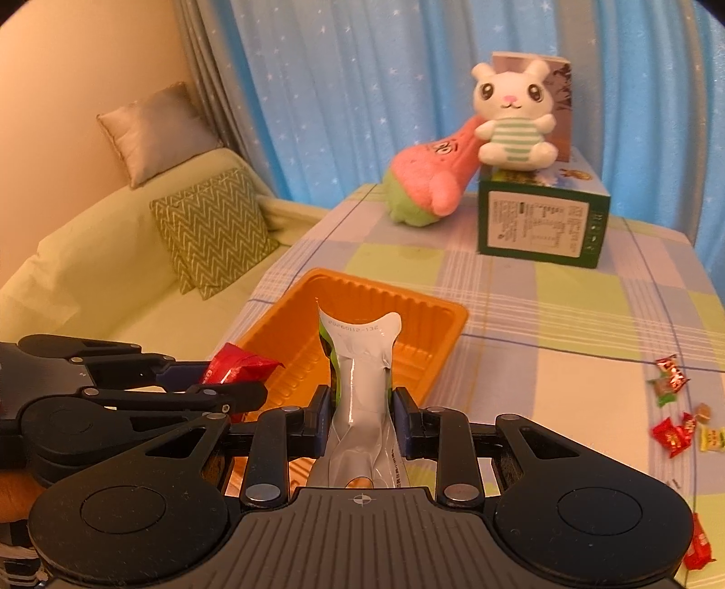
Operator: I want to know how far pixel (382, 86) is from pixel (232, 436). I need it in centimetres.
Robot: It's about 94.9 centimetres.
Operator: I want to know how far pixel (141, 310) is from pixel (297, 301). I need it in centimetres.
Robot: It's about 105.4 centimetres.
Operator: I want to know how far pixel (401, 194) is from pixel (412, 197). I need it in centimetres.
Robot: It's about 2.4 centimetres.
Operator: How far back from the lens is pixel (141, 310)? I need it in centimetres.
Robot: It's about 112.6 centimetres away.
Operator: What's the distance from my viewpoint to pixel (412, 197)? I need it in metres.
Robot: It's 0.547 metres away.
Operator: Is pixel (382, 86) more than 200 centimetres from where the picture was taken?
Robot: no
